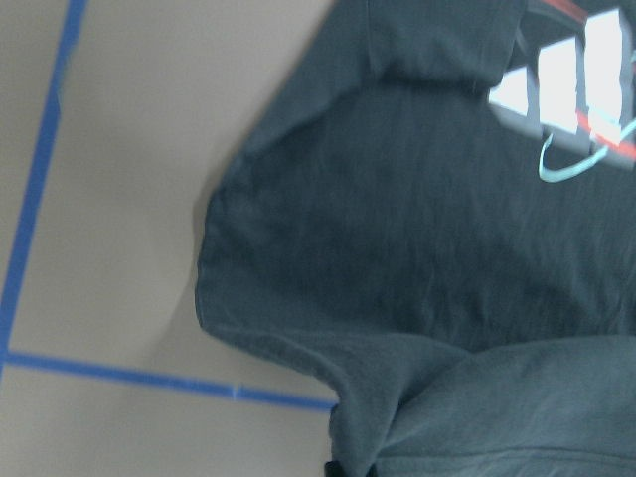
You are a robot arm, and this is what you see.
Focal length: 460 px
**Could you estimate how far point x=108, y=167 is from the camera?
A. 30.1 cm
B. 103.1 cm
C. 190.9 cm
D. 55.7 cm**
A

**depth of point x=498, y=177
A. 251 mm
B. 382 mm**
B

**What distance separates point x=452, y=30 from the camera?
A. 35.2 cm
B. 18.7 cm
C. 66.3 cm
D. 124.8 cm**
A

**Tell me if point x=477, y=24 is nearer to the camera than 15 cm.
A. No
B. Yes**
A

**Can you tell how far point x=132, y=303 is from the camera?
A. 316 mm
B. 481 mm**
A

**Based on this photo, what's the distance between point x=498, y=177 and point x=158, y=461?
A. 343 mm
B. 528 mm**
A

